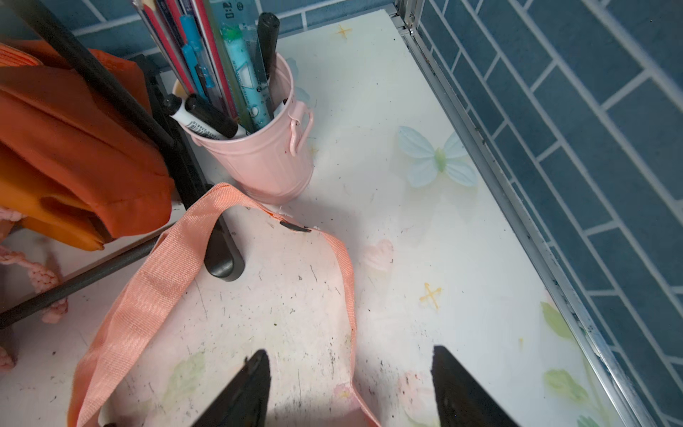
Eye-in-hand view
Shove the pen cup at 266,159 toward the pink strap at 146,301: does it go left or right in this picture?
Left
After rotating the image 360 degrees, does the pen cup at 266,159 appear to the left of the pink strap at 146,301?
No
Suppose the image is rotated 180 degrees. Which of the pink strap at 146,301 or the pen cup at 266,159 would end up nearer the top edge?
The pink strap
